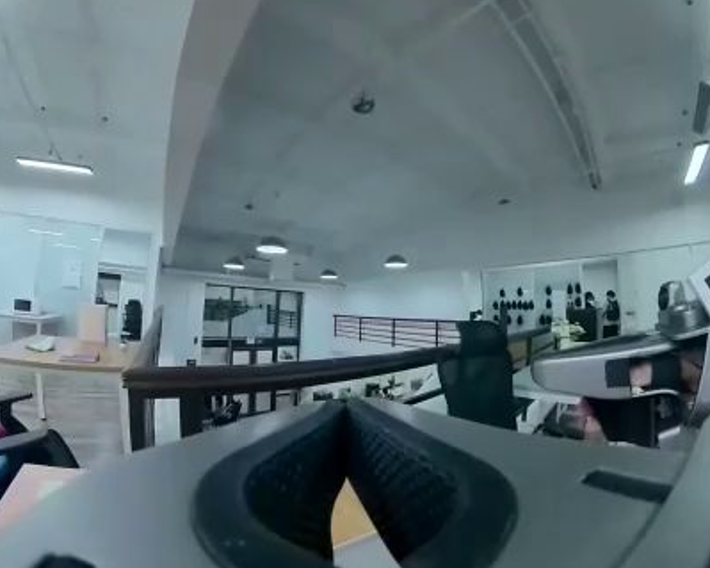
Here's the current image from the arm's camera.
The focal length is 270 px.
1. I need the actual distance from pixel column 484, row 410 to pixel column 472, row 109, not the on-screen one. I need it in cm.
325 cm
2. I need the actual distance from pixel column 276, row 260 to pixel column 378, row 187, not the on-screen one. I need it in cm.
348 cm
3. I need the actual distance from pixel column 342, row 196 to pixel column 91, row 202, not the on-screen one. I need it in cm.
477 cm
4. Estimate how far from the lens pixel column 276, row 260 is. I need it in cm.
701 cm
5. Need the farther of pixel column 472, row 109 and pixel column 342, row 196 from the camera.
pixel column 342, row 196
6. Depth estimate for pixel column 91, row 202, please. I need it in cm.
327 cm
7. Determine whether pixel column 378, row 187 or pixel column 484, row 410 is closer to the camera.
pixel column 484, row 410
